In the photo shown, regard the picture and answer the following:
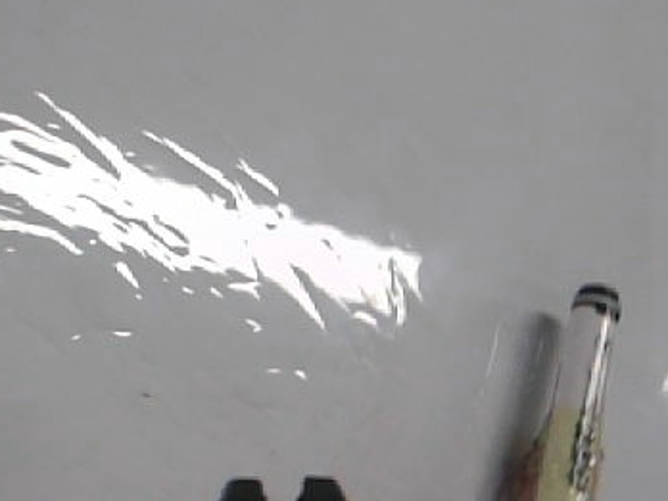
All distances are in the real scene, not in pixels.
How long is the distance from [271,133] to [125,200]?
5.0cm

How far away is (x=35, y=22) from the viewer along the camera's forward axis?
0.253 metres

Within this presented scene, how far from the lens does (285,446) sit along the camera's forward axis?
0.246m

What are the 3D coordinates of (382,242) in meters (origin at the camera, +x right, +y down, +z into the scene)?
(0.015, -0.002, 0.285)

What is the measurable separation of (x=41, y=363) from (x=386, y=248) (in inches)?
4.34

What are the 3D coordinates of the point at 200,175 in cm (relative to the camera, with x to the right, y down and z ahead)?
(-3.7, -2.1, 26.1)

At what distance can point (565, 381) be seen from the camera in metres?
0.291

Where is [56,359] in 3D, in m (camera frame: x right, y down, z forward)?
(-0.066, 0.026, 0.223)

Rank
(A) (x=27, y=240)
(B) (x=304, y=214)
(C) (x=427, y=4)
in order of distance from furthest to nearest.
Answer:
(C) (x=427, y=4), (B) (x=304, y=214), (A) (x=27, y=240)

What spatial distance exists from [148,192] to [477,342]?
0.109 m

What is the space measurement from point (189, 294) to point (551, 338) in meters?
0.125

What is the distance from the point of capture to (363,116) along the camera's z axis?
296mm

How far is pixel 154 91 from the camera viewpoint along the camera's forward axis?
26.4 cm

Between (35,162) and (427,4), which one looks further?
(427,4)

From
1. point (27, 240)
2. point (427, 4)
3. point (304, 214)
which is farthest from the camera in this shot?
point (427, 4)

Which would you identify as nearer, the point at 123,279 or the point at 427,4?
the point at 123,279

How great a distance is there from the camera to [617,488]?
0.301 meters

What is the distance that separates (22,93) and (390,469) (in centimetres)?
14.1

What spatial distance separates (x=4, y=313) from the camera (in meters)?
0.221

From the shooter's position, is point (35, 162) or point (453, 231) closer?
point (35, 162)

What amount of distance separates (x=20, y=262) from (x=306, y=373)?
0.264ft

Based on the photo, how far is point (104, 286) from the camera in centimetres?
23.5

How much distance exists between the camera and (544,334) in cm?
30.5
